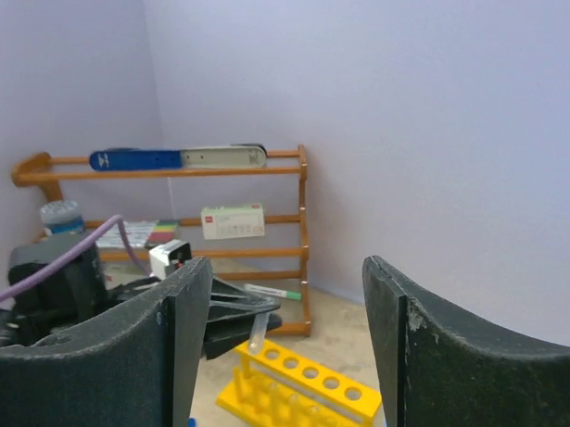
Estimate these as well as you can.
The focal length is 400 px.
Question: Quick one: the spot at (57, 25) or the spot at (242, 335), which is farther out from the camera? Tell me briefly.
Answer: The spot at (57, 25).

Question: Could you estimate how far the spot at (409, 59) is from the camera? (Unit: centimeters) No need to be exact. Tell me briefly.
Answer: Maybe 60 cm.

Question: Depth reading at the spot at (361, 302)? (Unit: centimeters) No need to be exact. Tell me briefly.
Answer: It's roughly 81 cm from the lens.

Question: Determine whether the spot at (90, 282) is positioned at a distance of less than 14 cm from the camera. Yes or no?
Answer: no

